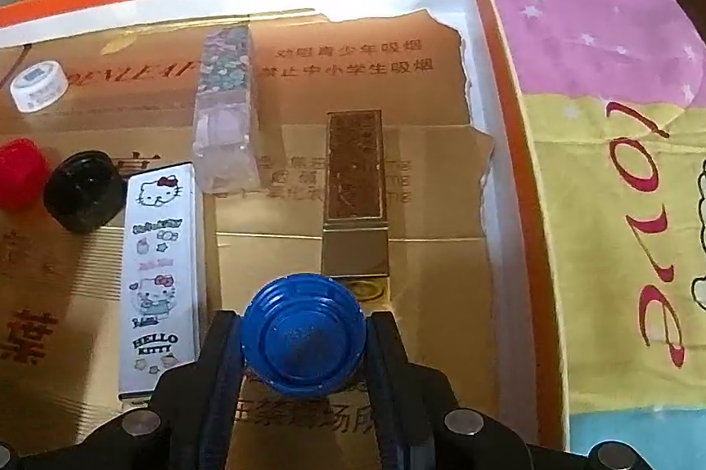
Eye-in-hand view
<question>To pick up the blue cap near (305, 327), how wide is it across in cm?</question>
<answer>3 centimeters.</answer>
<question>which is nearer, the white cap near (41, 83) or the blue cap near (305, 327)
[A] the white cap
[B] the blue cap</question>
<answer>B</answer>
